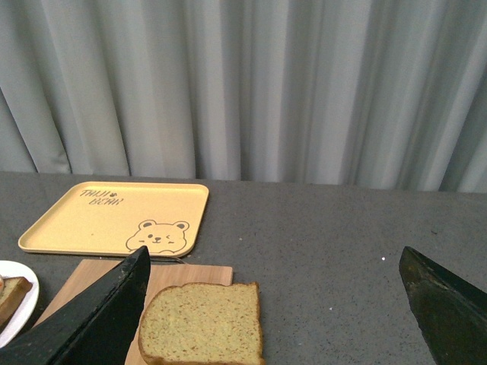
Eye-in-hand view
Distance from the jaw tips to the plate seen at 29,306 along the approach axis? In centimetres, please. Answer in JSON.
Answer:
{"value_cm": 18.4}
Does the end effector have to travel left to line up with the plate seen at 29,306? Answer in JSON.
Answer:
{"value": true}
